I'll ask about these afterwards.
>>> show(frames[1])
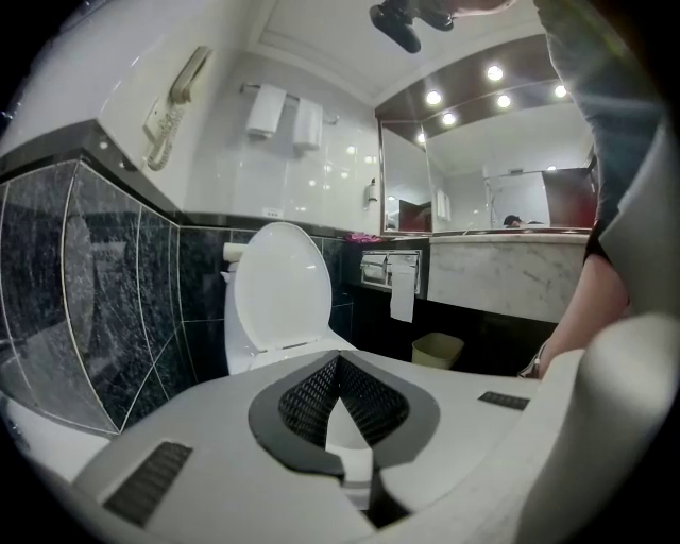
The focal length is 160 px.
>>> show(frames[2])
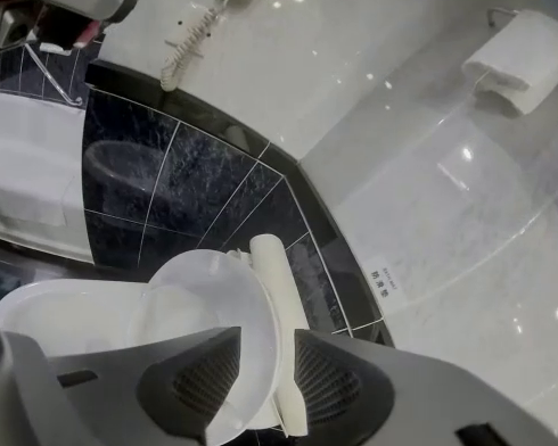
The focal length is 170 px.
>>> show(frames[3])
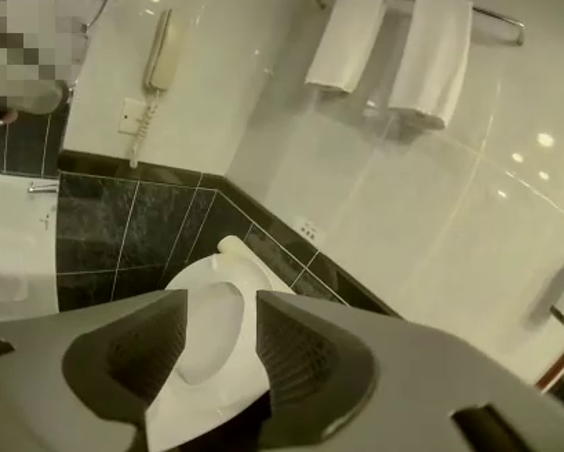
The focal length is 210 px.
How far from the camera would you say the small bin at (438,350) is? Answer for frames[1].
777 millimeters
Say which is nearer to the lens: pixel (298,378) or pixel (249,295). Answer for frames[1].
Pixel (298,378)
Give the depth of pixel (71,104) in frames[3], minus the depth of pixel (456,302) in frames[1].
-195 millimeters
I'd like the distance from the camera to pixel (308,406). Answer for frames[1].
71 millimeters
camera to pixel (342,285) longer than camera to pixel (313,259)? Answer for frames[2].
No
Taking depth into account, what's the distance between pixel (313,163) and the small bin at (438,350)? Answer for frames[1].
1272 millimeters
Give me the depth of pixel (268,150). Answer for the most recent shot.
675 millimeters
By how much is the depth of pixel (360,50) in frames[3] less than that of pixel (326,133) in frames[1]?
420 millimeters
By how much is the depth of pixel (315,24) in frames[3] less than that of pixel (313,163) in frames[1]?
282 millimeters
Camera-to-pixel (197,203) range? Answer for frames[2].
537 millimeters
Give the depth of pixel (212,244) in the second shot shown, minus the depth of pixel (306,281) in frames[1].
127 millimeters
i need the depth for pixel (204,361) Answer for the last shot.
517 millimeters
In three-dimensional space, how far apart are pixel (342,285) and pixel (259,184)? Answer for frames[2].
392 millimeters
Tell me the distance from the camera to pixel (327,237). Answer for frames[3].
596 millimeters
